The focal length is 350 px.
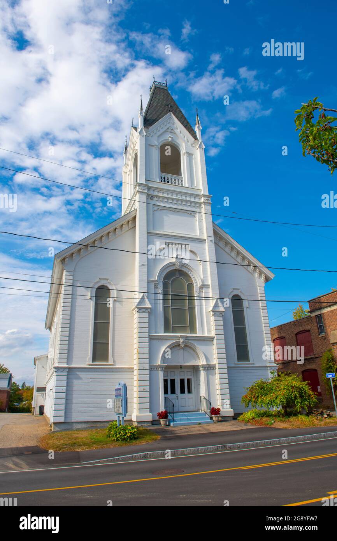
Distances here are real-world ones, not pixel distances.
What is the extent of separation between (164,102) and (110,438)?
2611cm

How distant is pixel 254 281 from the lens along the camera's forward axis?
87.1 feet

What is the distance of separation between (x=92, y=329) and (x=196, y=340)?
643 cm

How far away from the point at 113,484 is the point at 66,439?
27.7 ft

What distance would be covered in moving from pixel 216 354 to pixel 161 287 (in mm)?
5452

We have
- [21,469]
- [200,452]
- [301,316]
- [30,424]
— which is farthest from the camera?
[301,316]

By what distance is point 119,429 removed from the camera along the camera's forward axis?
15.6 m

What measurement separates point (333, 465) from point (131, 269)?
53.6ft

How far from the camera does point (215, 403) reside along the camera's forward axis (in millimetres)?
21312

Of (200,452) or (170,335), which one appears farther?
(170,335)

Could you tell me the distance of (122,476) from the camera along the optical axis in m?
9.16

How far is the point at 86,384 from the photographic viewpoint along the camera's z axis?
65.0ft

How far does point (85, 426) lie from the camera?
62.3 ft

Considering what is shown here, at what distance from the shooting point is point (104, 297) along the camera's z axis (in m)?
22.0

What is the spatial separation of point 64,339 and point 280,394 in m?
12.5

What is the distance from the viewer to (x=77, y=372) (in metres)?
19.8

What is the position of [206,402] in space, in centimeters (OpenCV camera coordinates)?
(224, 786, 2111)

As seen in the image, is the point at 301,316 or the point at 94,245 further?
the point at 301,316

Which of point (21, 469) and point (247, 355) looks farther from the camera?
point (247, 355)

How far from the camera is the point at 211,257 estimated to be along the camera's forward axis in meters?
24.7

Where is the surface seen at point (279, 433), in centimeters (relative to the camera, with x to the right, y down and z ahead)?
(500, 733, 1588)

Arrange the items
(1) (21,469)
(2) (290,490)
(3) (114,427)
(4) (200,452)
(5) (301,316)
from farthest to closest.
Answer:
(5) (301,316) > (3) (114,427) > (4) (200,452) > (1) (21,469) > (2) (290,490)
